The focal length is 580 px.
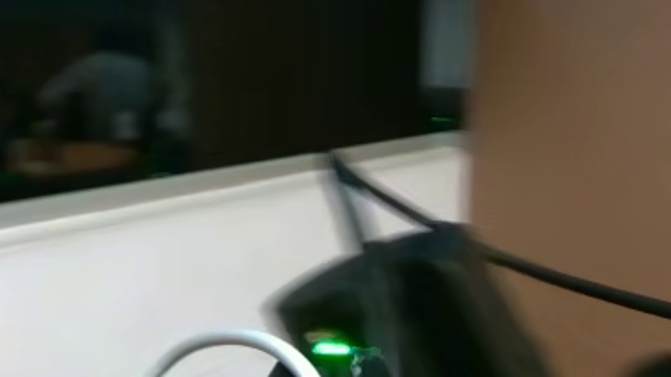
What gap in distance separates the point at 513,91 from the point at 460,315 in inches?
30.48

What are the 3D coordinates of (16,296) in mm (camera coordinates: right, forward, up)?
(-279, 502, -94)

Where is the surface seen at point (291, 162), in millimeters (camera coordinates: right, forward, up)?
(-58, 747, 33)

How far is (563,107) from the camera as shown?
0.830m

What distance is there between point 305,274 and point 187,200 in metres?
0.204

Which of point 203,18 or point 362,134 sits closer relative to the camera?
point 203,18

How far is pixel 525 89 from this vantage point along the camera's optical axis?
33.98 inches

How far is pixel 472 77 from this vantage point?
922 mm

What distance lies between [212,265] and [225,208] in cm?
6.5

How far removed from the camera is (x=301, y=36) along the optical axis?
2.619ft

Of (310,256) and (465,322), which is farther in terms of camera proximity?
(310,256)

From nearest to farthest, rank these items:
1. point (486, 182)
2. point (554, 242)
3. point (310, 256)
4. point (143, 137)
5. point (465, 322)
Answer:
1. point (465, 322)
2. point (143, 137)
3. point (310, 256)
4. point (554, 242)
5. point (486, 182)

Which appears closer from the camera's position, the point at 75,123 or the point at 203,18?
the point at 75,123

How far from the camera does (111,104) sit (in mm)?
630

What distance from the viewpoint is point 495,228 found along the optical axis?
0.939 meters

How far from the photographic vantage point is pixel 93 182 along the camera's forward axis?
2.062ft

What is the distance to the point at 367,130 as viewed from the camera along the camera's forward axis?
3.010ft

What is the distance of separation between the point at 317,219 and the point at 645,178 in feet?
1.448

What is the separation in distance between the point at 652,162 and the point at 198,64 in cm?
59.9

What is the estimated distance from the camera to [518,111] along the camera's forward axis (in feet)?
2.879

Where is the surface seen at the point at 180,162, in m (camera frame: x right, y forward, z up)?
(-0.187, 0.698, 0.031)

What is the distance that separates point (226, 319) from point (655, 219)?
0.575 m

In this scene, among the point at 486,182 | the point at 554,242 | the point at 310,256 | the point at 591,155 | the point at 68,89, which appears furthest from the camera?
the point at 486,182
